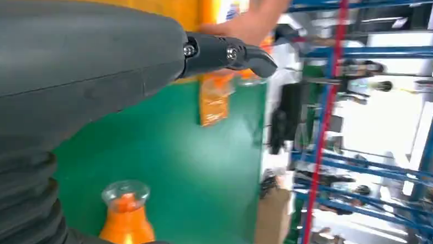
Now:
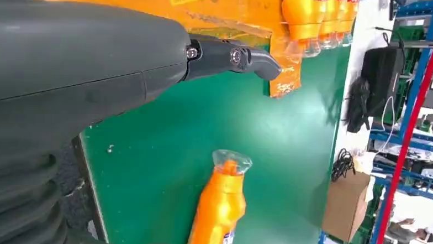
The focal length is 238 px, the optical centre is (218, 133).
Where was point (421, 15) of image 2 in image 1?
[320, 58]
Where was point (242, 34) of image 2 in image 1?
hidden
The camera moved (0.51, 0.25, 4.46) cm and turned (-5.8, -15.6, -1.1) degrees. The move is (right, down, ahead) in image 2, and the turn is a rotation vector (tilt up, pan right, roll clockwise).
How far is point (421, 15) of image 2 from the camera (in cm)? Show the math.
Match in image 1: (320, 58)
Lens distortion: small
Corrected for the turn = (320, 58) rotated by (5.8, 15.6, 1.1) degrees = (419, 17)
Disparity in x = 419 - 421 = -2 px, too small to triangulate
Depth by eye ≈ 214.0 cm
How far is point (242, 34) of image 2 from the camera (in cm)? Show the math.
Match in image 1: hidden, so can't triangulate
Depth by eye ≈ 37.2 cm
